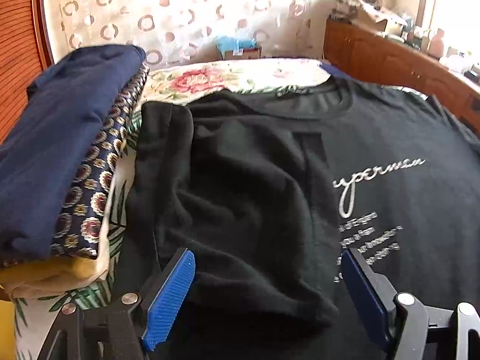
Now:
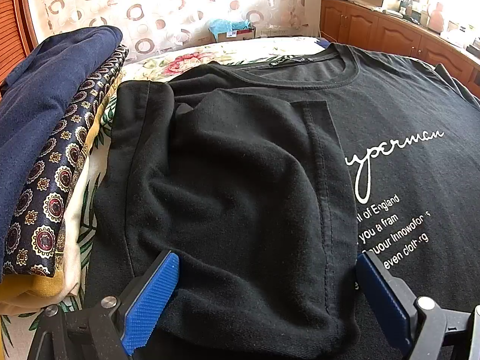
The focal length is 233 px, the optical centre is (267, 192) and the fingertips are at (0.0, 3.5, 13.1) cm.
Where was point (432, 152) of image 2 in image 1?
[410, 177]
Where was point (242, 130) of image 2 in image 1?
[251, 154]
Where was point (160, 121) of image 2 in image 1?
[183, 141]
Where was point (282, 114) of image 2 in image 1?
[284, 142]
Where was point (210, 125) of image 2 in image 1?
[226, 148]
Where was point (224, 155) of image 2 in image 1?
[237, 173]
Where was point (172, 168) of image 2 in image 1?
[193, 180]
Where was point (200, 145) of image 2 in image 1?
[217, 164]
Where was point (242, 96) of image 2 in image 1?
[251, 125]
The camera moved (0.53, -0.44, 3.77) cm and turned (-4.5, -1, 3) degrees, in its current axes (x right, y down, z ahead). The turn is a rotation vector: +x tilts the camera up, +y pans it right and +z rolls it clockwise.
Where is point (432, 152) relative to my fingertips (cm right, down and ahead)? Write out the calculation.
Same point in image 1: (410, 177)
Lens distortion: too large to triangulate
Depth ≈ 15.9 cm
Right of the camera ≈ 14.0 cm
Down from the camera ≈ -3.4 cm
Offset = (right, down, depth) - fingertips = (14.0, -3.4, 15.9) - (0.0, 3.5, 13.1) = (14.0, -6.9, 2.8) cm
Between the fingers? no
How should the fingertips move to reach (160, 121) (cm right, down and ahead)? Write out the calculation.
Same point in image 1: (183, 141)
Lens distortion: too large to triangulate
Depth ≈ 16.0 cm
Right of the camera ≈ -8.3 cm
Down from the camera ≈ -5.5 cm
Offset = (right, down, depth) - fingertips = (-8.3, -5.5, 16.0) - (0.0, 3.5, 13.1) = (-8.3, -9.0, 2.9) cm
Between the fingers? no
